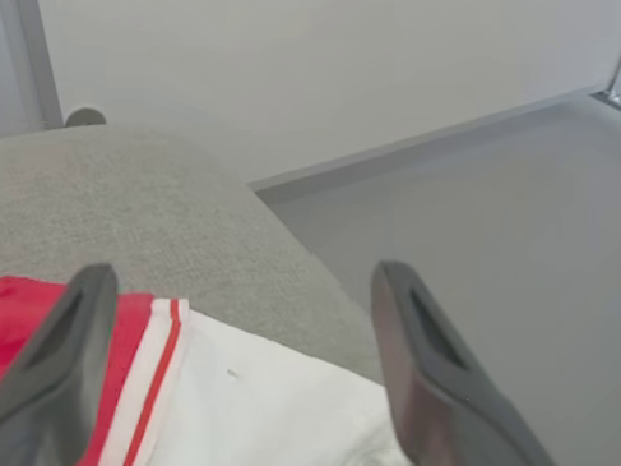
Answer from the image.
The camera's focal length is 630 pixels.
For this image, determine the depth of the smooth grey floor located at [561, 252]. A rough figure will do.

97 centimetres.

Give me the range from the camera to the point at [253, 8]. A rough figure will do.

71 centimetres.

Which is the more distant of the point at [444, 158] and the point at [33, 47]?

The point at [444, 158].

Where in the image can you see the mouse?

No mouse in view.

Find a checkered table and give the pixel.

No checkered table visible.

